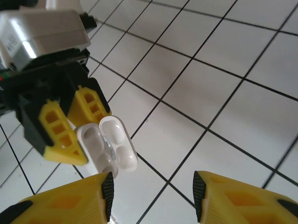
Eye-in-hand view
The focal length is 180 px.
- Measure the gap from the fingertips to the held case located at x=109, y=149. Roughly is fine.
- 95 mm
